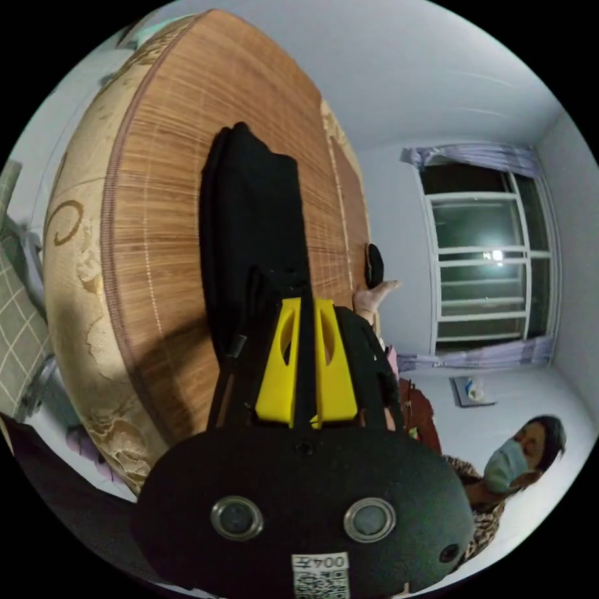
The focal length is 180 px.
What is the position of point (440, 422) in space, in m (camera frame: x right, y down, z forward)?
(1.670, 1.453, 1.478)

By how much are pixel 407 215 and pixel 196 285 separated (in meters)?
2.885

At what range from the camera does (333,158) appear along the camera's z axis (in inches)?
35.40

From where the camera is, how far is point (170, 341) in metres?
0.217

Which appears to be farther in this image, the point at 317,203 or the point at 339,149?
the point at 339,149

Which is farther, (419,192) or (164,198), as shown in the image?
(419,192)

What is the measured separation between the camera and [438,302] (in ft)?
7.490

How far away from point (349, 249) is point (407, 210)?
204.6cm

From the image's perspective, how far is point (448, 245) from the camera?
83.85 inches

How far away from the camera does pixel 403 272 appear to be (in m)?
2.437

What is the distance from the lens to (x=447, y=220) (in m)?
2.079

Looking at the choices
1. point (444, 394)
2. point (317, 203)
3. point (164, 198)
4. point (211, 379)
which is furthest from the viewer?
point (444, 394)

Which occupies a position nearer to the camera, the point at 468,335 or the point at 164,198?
the point at 164,198

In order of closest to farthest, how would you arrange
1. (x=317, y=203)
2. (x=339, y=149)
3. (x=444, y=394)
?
(x=317, y=203) → (x=339, y=149) → (x=444, y=394)

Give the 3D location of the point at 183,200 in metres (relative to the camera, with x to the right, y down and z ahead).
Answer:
(-0.180, -0.154, 0.231)

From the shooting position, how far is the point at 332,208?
806 millimetres

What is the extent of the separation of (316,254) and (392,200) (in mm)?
2479

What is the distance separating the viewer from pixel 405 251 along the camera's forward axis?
7.752ft

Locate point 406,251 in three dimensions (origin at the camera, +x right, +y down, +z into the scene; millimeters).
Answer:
(1546, -711, 2355)

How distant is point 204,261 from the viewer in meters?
0.268

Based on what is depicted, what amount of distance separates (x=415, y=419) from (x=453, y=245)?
2434mm

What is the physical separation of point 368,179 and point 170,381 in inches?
124.67

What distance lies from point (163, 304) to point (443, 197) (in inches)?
129.26
